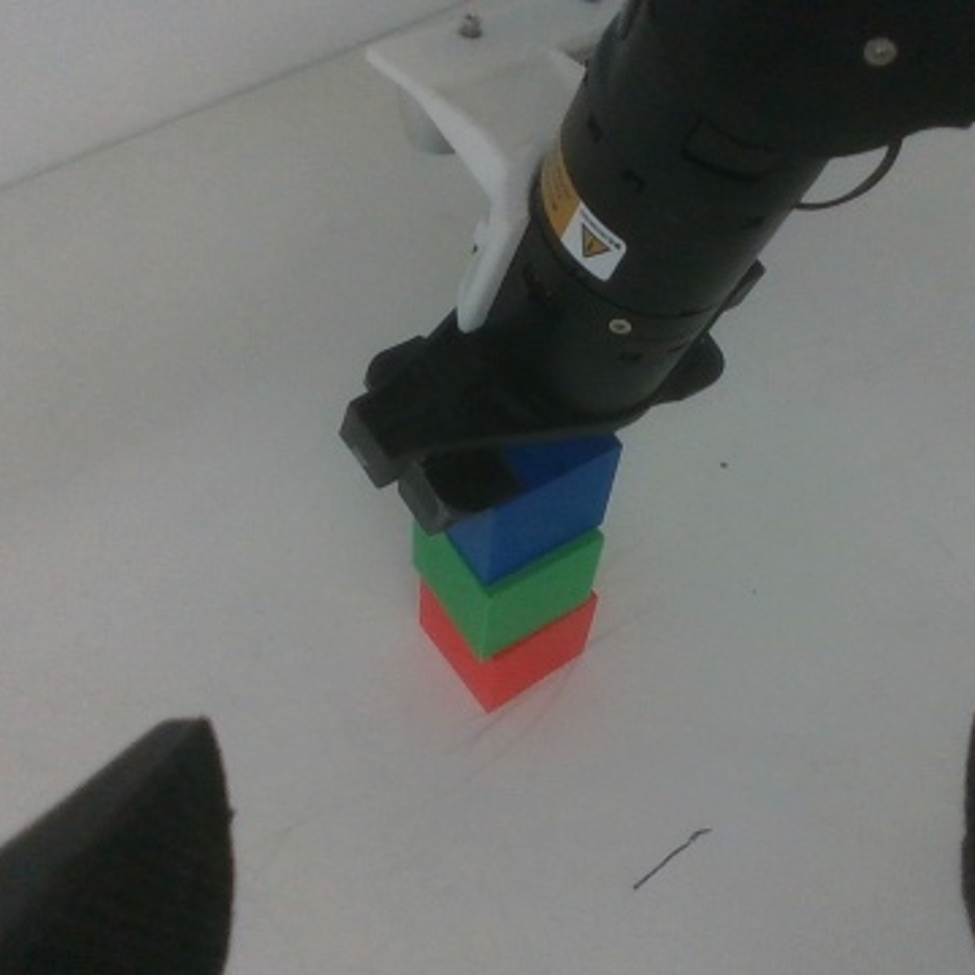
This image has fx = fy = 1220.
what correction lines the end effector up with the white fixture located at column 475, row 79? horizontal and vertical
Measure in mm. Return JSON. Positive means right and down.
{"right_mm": -26, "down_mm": -58}
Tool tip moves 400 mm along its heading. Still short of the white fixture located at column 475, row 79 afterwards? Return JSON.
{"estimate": false}
